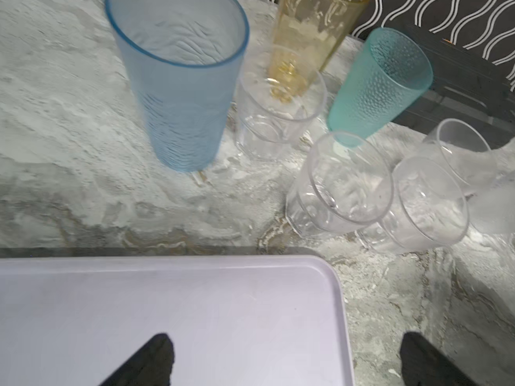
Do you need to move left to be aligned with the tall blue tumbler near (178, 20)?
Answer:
yep
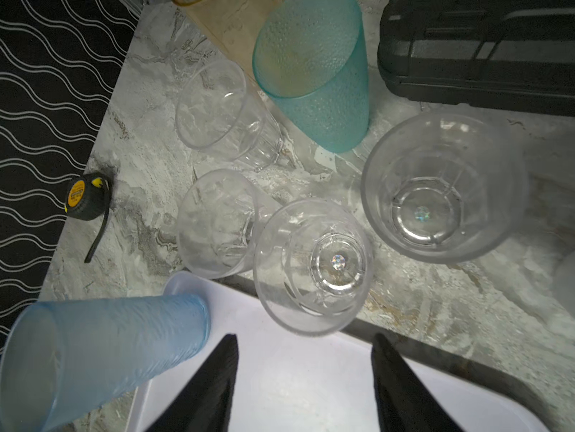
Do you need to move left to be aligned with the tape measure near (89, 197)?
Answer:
yep
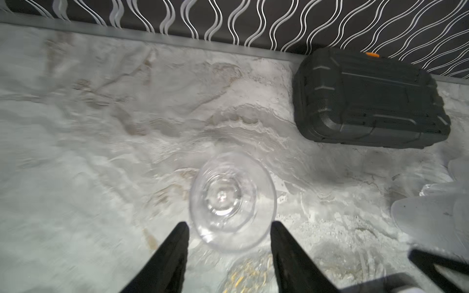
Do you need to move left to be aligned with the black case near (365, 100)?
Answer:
nope
